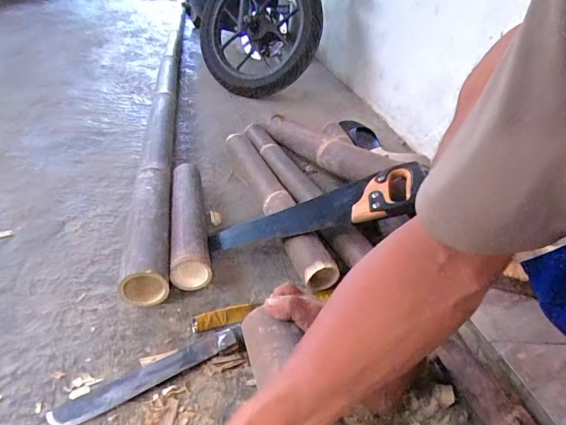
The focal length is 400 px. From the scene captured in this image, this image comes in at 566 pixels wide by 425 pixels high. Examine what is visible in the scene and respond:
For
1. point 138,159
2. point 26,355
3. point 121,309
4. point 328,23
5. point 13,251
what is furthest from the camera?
point 328,23

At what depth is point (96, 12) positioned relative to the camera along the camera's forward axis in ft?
6.773

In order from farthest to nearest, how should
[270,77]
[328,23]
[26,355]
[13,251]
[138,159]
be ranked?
[328,23]
[270,77]
[138,159]
[13,251]
[26,355]

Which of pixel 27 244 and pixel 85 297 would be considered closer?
pixel 85 297

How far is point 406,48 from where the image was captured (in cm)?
115.8

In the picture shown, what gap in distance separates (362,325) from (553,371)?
44.1 cm

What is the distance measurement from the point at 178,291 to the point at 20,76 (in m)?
1.202

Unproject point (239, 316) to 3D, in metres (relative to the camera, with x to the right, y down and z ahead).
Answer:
(-0.068, 0.162, 0.614)

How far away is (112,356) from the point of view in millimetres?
557

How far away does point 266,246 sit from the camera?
744 mm

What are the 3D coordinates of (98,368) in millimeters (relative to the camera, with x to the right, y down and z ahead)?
(-253, 213, 541)

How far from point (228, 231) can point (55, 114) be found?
776 millimetres

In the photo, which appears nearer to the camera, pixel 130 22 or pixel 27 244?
pixel 27 244

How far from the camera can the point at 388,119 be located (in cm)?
134.0

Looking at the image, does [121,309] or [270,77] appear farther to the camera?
[270,77]

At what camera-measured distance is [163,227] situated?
714 millimetres

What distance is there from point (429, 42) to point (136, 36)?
4.827ft

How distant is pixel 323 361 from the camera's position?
0.919ft

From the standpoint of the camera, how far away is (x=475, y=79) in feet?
1.424

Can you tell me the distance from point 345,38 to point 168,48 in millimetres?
795

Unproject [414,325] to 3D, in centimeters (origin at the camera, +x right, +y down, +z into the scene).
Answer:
(9.6, 8.3, 29.0)

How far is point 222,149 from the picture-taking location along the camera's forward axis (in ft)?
3.699

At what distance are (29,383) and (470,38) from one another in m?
1.098
